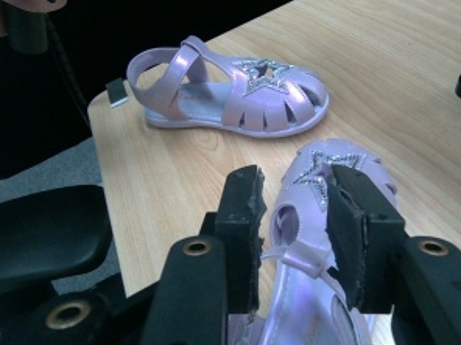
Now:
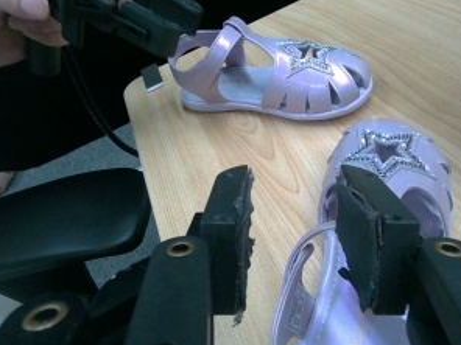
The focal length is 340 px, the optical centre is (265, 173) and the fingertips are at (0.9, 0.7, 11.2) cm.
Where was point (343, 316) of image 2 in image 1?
[291, 336]
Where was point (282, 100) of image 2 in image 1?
[241, 117]
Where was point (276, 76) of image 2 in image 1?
[234, 95]
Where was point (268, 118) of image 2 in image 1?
[229, 135]
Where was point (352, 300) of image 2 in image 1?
[300, 321]
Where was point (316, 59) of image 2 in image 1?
[272, 78]
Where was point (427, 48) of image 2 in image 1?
[383, 65]
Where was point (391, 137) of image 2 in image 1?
[338, 159]
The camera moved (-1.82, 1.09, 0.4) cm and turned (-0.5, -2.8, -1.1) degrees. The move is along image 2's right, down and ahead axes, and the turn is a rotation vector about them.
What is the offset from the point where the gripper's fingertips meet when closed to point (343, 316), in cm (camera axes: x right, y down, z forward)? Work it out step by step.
Match in image 1: (291, 336)
Lens distortion: small
With the camera's turn undone = (291, 336) rotated by (0.5, 2.8, 1.1) degrees = (305, 334)
Parallax in x = 305 − 343 = -38 px
Pixels from centre = 305 − 265 = 40 px
Depth = (focal length × move right − pixels from centre × move ahead) ÷ parallax = (340 × (-1.82) − 40 × 0.4) ÷ (-38) = (-618.8 − 16) ÷ (-38) = -634.8 ÷ (-38) = 16.7 cm
Right of the camera = (x − centre x) × depth ÷ focal length = (343 − 265) × 16.7 ÷ 340 = 3.8 cm
Down from the camera = (y − centre y) × depth ÷ focal length = (316 − 173) × 16.7 ÷ 340 = 7.0 cm
From the fingertips = (right, down, depth) − fingertips = (3.8, 7.0, 16.7) − (0.9, 0.7, 11.2) = (2.9, 6.3, 5.5) cm
Would the fingertips close on that exact spot? no
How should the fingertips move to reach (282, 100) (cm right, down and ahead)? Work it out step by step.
Match in image 1: (241, 117)
Lens distortion: small
With the camera's turn undone = (241, 117) rotated by (0.5, 2.8, 1.1) degrees = (259, 114)
Parallax in x = 259 − 282 = -23 px
Pixels from centre = 259 − 265 = -6 px
Depth = (focal length × move right − pixels from centre × move ahead) ÷ parallax = (340 × (-1.82) − (-6) × 0.4) ÷ (-23) = (-618.8 − (-2.4)) ÷ (-23) = -616.4 ÷ (-23) = 26.8 cm
Right of the camera = (x − centre x) × depth ÷ focal length = (282 − 265) × 26.8 ÷ 340 = 1.3 cm
Down from the camera = (y − centre y) × depth ÷ focal length = (100 − 173) × 26.8 ÷ 340 = -5.8 cm
From the fingertips = (right, down, depth) − fingertips = (1.3, -5.8, 26.8) − (0.9, 0.7, 11.2) = (0.4, -6.5, 15.6) cm
Would the fingertips close on that exact spot? no
